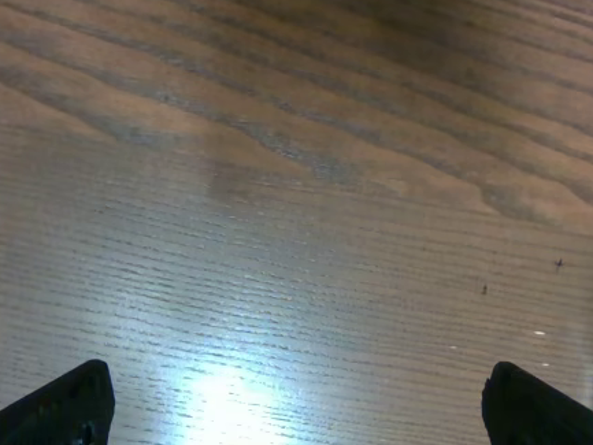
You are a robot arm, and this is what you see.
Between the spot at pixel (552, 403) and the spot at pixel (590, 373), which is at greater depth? the spot at pixel (590, 373)
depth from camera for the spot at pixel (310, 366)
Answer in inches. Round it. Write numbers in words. eight inches
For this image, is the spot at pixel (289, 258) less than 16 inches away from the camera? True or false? true
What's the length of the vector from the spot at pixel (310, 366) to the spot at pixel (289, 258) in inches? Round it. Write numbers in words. two inches
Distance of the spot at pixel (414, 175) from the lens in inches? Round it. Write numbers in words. eight inches
